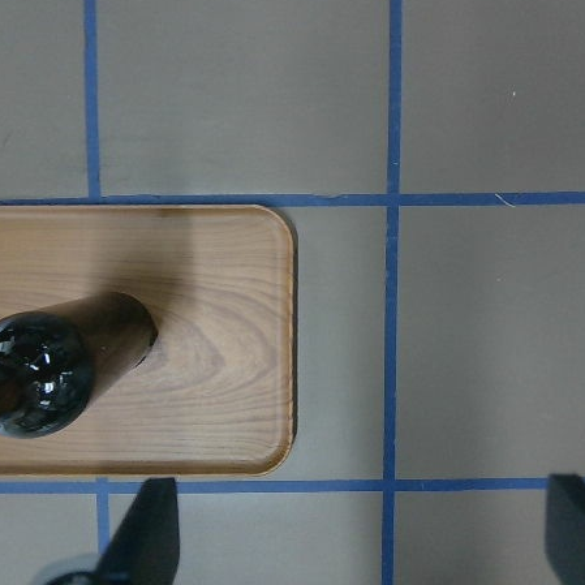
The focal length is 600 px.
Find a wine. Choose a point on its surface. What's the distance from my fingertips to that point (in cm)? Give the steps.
Where the fingertips would meet: pixel (357, 491), depth ≈ 16.0 cm
Wine: pixel (28, 373), depth ≈ 32.2 cm
Ahead = object depth - fingertip depth = 32.2 - 16.0 = 16.2 cm
Right of the fingertips ≈ -16.3 cm
Down from the fingertips ≈ -0.5 cm
Straight-line distance = sqrt(ahead^2 + right^2 + down^2) = sqrt(16.2^2 + (-16.3)^2 + (-0.5)^2) = 23.0 cm
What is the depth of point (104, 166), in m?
0.491
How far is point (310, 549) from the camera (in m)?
0.517
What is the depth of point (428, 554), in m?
0.518
